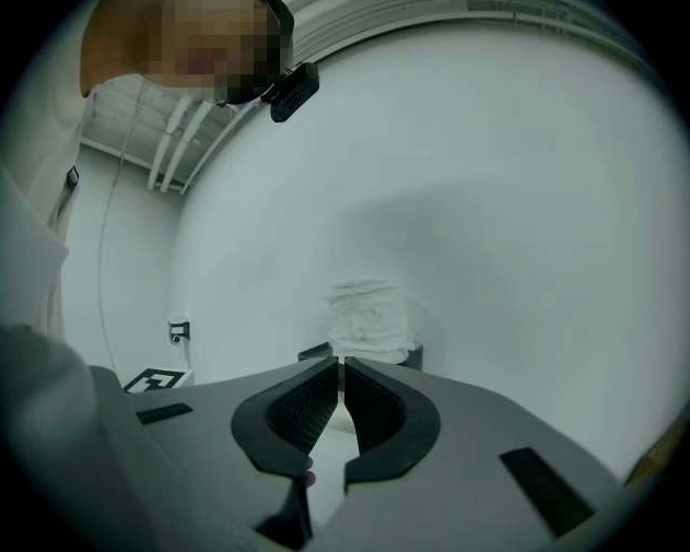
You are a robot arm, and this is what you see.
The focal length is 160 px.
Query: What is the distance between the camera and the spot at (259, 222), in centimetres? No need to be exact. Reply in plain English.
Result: By my estimate, the spot at (259, 222) is 46 centimeters from the camera.
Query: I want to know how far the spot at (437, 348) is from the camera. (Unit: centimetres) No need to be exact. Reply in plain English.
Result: From the viewpoint of this photo, the spot at (437, 348) is 22 centimeters away.
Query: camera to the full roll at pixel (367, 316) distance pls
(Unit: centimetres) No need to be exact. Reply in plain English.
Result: The distance between the camera and the full roll at pixel (367, 316) comes out to 18 centimeters.
